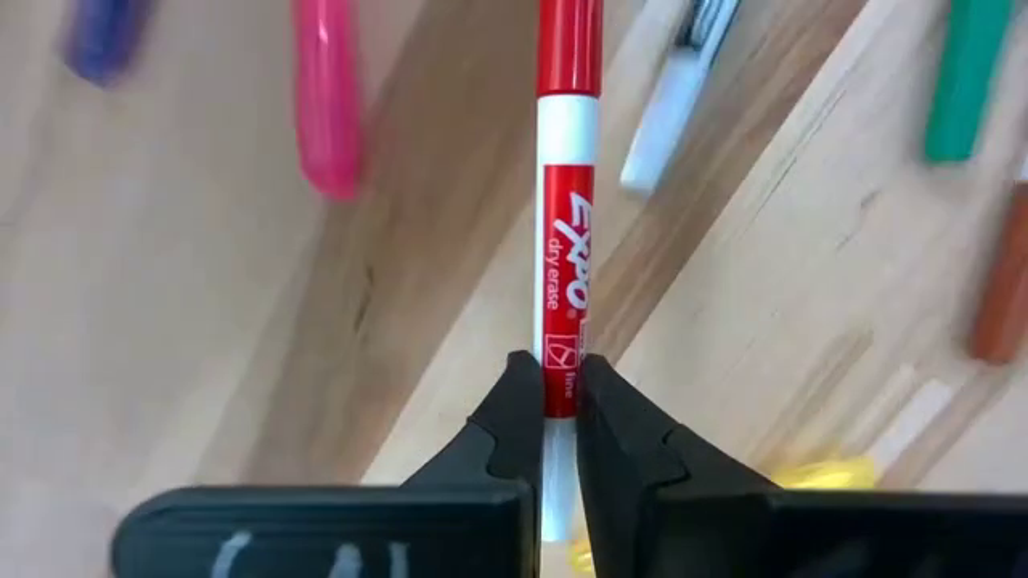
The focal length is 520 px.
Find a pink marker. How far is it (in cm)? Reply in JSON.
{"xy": [326, 79], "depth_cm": 11.8}
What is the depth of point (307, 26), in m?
0.115
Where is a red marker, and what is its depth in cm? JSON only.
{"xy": [572, 56], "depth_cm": 8.8}
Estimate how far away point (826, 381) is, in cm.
14.5
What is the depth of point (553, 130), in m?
0.090
